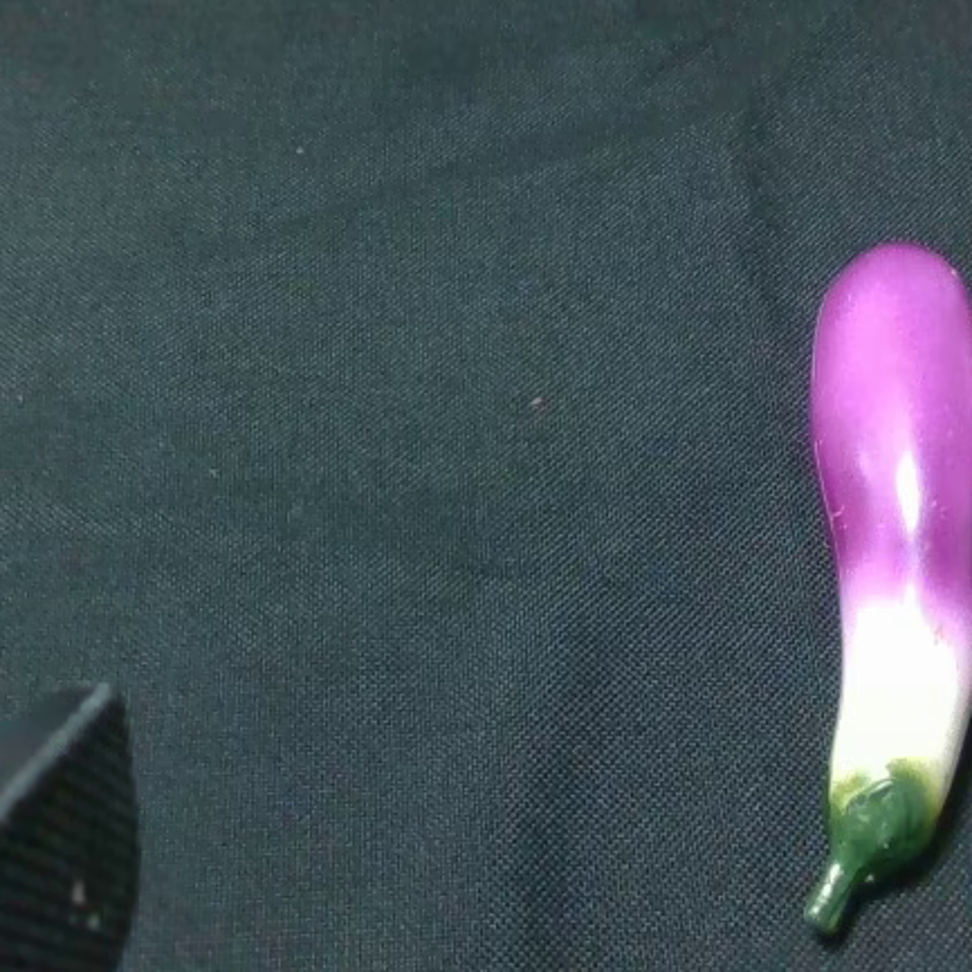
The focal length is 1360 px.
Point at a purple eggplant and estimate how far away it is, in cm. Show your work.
Position in the image: (905, 416)
Opposite edges: (902, 868), (907, 246)
Size in pixels = √((907 − 902)² + (868 − 246)²) = 622 px
Real size ≈ 17.8 cm
Distance = focal length × real size / size in pixels = 1360 × 17.8 / 622 = 38.9 cm
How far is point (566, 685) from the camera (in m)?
0.37
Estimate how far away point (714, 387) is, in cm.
42.3
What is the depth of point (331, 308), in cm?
44.2
